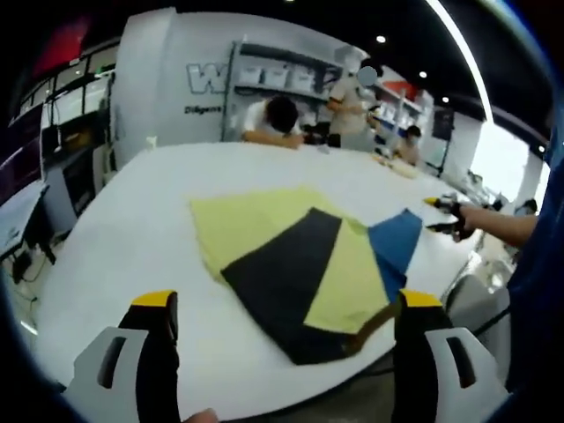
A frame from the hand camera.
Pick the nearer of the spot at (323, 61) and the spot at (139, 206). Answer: That would be the spot at (139, 206).
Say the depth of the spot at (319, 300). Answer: About 26.1 cm.
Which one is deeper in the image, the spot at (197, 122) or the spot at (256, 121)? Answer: It's the spot at (197, 122).
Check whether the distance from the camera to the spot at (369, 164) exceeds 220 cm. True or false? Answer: false
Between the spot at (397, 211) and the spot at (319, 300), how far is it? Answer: Roughly 48.8 cm.
